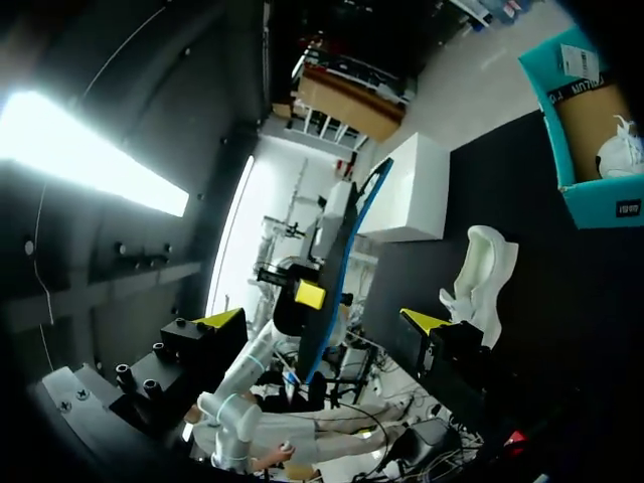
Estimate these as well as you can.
[request] Give me the direct distance from the spot at x=340, y=262 to the spot at x=341, y=173.
[A] 523 centimetres [B] 938 centimetres [C] 292 centimetres
[reply] [A] 523 centimetres
[request] Estimate the true distance between the spot at x=254, y=178 and the spot at x=369, y=271.
[A] 360 centimetres [B] 121 centimetres [C] 209 centimetres
[reply] [A] 360 centimetres
[request] Depth check: is the spot at x=341, y=173 in front of the spot at x=369, y=271 from the camera's point of view?
[A] Yes [B] No
[reply] [B] No
[request] How far does the spot at x=328, y=397 sit from the spot at x=415, y=144?
[A] 894 centimetres [B] 484 centimetres [C] 262 centimetres
[reply] [C] 262 centimetres
[request] What depth does the camera see the spot at x=340, y=262 at?
[A] 14 centimetres [B] 20 centimetres [C] 9 centimetres
[reply] [B] 20 centimetres
[request] how much further is the spot at x=254, y=178 than the spot at x=328, y=397 from the cam
[A] 284 centimetres [B] 459 centimetres
[reply] [A] 284 centimetres
[request] How far does the camera sit from the spot at x=336, y=189?
[A] 186 centimetres [B] 400 centimetres
[reply] [A] 186 centimetres
